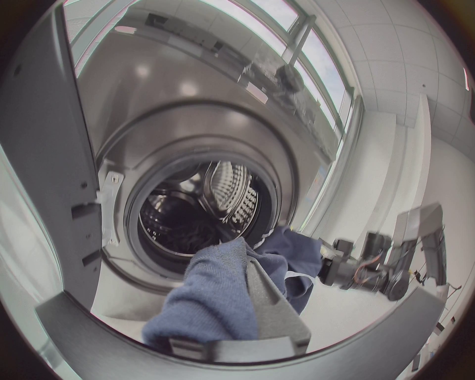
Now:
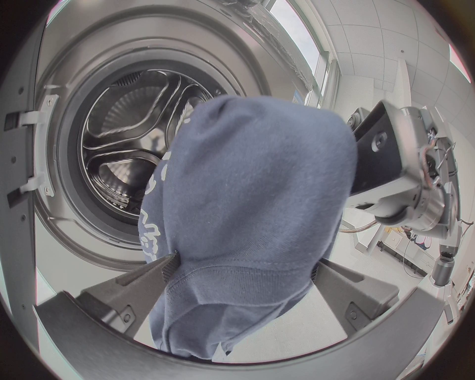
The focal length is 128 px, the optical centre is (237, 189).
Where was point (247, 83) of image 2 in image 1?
[281, 170]
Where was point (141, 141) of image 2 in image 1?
[181, 183]
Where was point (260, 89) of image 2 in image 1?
[291, 172]
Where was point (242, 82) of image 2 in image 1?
[278, 170]
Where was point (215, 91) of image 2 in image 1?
[256, 177]
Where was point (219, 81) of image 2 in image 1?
[261, 175]
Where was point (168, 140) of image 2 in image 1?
[204, 185]
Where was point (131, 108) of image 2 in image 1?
hidden
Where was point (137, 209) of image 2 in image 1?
[175, 246]
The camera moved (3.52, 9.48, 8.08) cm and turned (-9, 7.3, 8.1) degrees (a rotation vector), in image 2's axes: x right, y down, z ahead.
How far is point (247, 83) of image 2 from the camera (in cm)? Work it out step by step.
Match in image 1: (281, 170)
Lens distortion: too large to triangulate
Depth ~ 18.8 cm
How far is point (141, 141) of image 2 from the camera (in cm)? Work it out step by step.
Match in image 1: (181, 183)
Lens distortion: too large to triangulate
Depth ~ 33.3 cm
